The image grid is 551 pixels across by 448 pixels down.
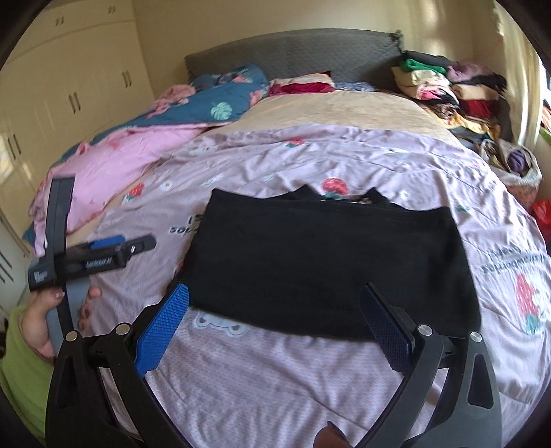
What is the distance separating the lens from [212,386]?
0.178 metres

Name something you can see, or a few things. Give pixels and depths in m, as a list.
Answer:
- grey padded headboard (293, 52): 1.422 m

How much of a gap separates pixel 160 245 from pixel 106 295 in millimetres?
150

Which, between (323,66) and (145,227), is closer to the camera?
(145,227)

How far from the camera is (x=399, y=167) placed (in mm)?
434

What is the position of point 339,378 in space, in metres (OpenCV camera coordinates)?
(0.067, 0.156, 0.168)

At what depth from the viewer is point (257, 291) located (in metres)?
0.250

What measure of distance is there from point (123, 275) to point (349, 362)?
38.7cm

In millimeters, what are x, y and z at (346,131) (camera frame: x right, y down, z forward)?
(226, -293, 581)

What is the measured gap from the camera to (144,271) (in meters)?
0.318

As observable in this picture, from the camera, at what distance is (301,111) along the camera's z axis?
0.940 metres

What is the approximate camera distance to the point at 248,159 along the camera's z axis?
54.1 centimetres

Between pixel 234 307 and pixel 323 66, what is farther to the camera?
pixel 323 66

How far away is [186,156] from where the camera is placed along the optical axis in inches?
24.41

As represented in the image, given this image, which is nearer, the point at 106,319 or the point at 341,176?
the point at 106,319

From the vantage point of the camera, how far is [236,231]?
0.322m

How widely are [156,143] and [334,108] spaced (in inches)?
34.26

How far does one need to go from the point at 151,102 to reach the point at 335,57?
228.8 centimetres
